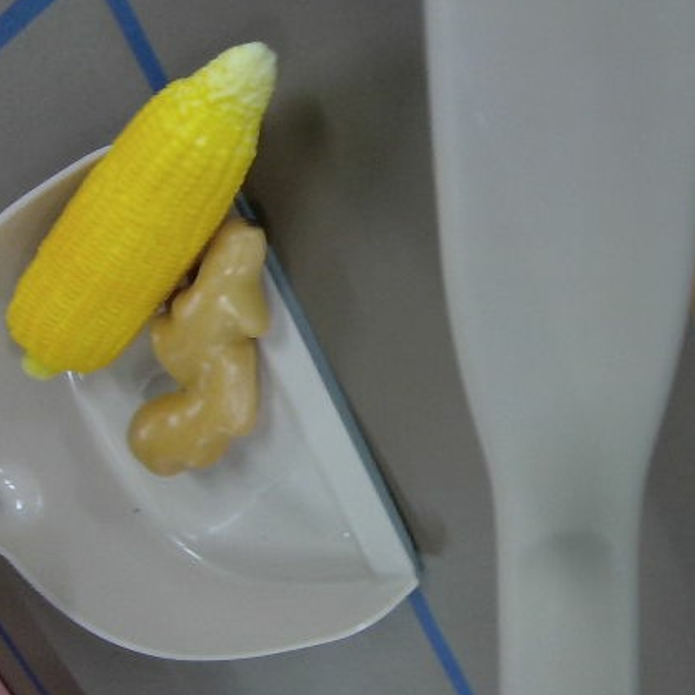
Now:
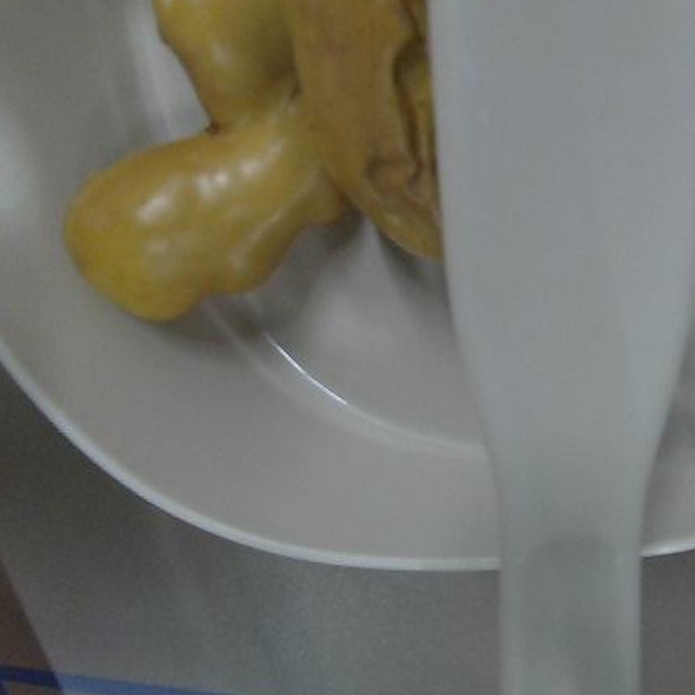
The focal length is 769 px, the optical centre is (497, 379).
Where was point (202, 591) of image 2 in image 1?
[172, 661]
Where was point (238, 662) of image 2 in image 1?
out of view
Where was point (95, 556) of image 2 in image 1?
[111, 647]
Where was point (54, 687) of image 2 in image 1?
out of view
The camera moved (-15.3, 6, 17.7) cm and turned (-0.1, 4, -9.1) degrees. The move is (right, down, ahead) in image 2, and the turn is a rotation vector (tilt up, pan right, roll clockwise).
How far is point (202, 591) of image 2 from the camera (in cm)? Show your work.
Same point in image 1: (172, 661)
Lens distortion: small
Corrected for the turn = (172, 661) rotated by (0.1, -4, 9.1) degrees = (65, 608)
Parallax in x = 65 - 202 = -137 px
Pixels from centre = 65 - 497 = -432 px
Depth = (focal length * move right - pixels from centre * move ahead) / parallax = (769 * (-15.3) - (-432) * 17.7) / (-137) = (-11765.7 - (-7646.4)) / (-137) = -4119.3 / (-137) = 30.1 cm
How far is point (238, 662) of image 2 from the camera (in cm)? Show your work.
Same point in image 1: out of view, so can't triangulate
Depth ≈ 30.7 cm
